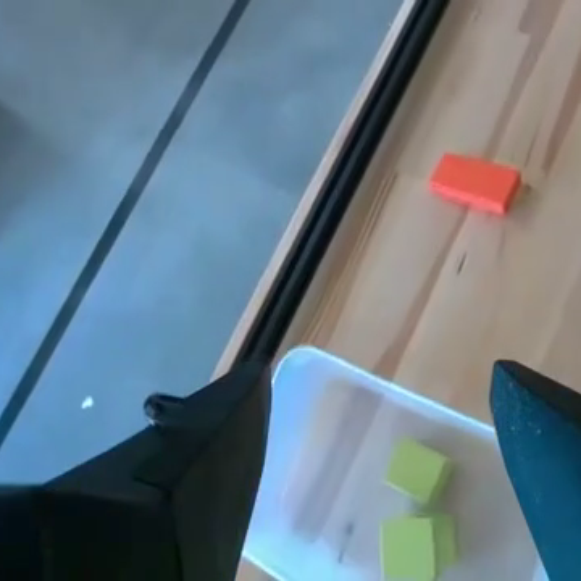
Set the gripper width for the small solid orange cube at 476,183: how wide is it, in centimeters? About 3.5 centimeters.
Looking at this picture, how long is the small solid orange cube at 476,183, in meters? About 0.062 meters.
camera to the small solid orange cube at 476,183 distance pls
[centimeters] About 38.1 centimeters.
